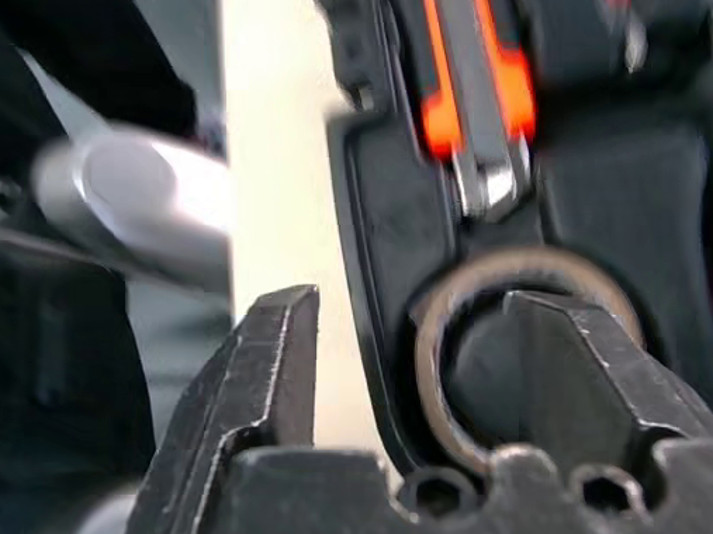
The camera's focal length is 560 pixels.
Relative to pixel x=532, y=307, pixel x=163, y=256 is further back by 0.284 m.
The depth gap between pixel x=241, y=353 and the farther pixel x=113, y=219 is 0.279 m.
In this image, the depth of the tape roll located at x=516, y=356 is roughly 0.094 m.
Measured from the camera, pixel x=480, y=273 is 0.101 m away.
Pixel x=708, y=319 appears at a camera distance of 0.110 m.
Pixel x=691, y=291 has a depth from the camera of 0.112 m.
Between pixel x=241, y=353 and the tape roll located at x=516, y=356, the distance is 0.050 m.
